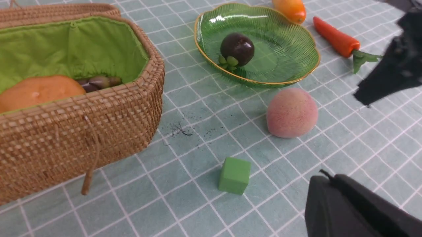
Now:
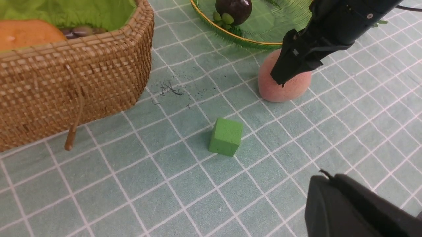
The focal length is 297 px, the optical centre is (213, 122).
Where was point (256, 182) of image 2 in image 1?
[267, 220]
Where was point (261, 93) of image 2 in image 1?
[269, 129]
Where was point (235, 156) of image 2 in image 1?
[244, 194]
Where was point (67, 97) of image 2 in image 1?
[84, 144]
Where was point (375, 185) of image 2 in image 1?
hidden
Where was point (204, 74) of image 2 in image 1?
[212, 114]
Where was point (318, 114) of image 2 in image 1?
[324, 149]
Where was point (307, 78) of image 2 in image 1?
[313, 114]
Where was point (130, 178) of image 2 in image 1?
[142, 220]
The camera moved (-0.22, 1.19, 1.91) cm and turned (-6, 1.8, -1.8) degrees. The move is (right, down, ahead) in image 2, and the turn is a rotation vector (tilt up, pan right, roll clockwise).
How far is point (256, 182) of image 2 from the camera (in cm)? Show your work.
Same point in image 1: (267, 220)
Lens distortion: small
Corrected for the turn = (267, 220) rotated by (6, -1.8, 1.8) degrees = (254, 188)
Disparity in y = 188 - 182 = 6 px, too small to triangulate
Depth: about 39.6 cm
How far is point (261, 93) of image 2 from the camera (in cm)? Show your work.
Same point in image 1: (269, 129)
Lens distortion: small
Corrected for the turn = (269, 129) rotated by (6, -1.8, 1.8) degrees = (260, 100)
Disparity in y = 100 - 93 = 7 px, too small to triangulate
Depth: about 46.1 cm
